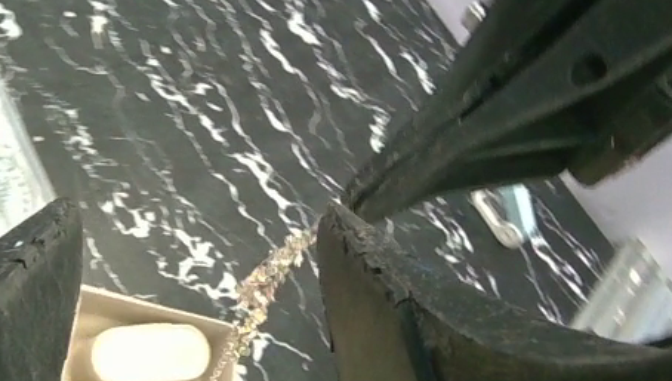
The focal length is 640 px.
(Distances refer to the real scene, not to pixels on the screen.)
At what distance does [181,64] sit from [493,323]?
0.518m

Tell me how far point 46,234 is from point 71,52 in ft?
1.428

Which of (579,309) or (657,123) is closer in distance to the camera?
(657,123)

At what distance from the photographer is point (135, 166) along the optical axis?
49.1cm

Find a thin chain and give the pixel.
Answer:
(265, 286)

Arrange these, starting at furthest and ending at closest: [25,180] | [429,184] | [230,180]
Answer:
[230,180] → [25,180] → [429,184]

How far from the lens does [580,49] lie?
18.6 cm

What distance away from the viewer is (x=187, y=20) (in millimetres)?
585

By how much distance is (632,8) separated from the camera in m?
0.176

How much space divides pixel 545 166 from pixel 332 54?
479mm

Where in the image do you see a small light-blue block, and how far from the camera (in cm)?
(512, 214), 71.7 cm

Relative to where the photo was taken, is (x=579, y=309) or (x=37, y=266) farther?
(x=579, y=309)

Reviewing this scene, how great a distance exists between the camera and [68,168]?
0.455 meters

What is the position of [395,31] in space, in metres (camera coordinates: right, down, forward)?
(0.068, -0.189, 0.777)

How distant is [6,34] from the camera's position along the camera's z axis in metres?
0.462

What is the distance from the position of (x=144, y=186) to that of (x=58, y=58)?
0.127 m

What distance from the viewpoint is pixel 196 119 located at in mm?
547

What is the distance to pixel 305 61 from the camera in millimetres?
661

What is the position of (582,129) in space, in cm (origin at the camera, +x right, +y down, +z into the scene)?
(7.7, -2.0, 22.2)
